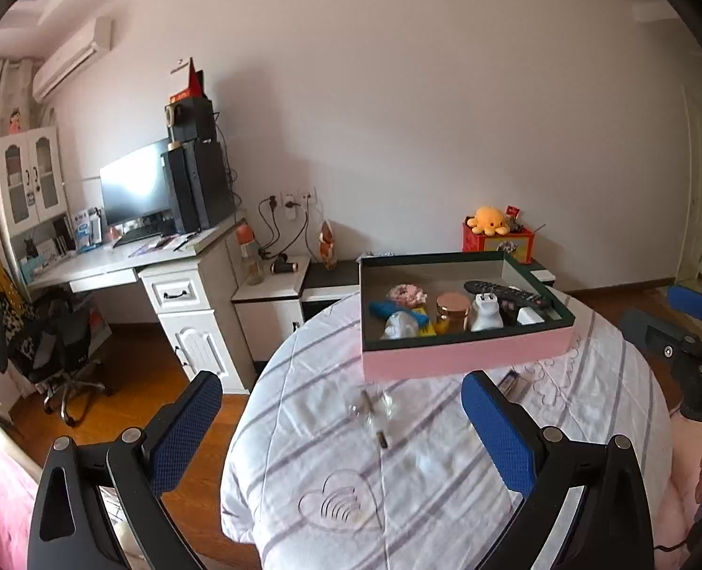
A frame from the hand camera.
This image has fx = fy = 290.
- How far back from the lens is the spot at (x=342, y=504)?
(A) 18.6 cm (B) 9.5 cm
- A
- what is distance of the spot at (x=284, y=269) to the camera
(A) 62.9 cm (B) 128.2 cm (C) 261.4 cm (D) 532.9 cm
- B
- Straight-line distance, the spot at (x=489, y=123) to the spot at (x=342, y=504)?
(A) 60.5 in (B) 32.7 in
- A
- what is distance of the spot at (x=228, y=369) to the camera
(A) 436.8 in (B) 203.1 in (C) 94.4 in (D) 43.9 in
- D
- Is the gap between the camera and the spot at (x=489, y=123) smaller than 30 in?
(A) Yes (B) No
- B
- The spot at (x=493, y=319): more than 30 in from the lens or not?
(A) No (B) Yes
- A
